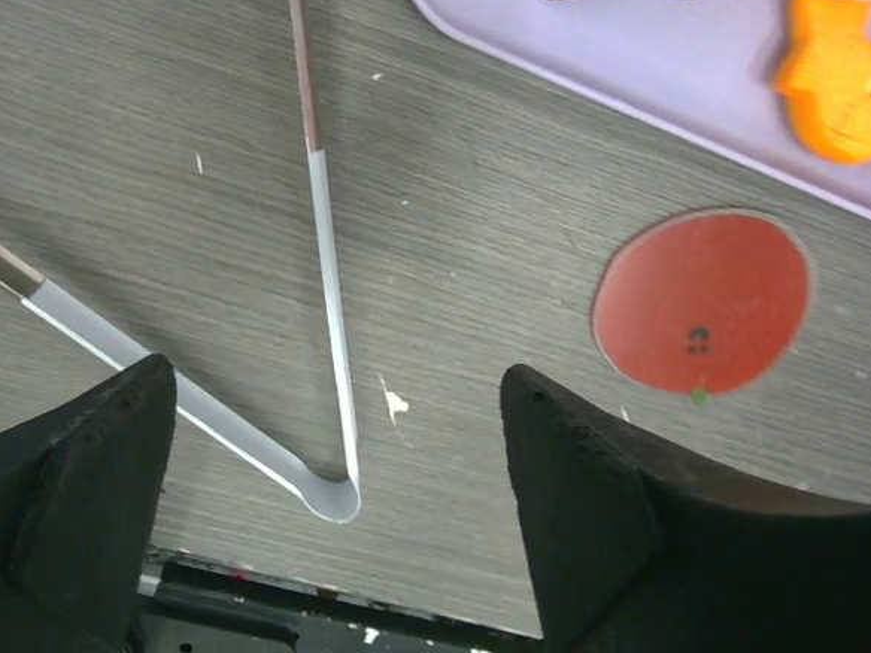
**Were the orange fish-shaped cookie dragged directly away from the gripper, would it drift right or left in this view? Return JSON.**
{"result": "right"}

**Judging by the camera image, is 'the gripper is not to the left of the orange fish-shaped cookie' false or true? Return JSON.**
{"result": "false"}

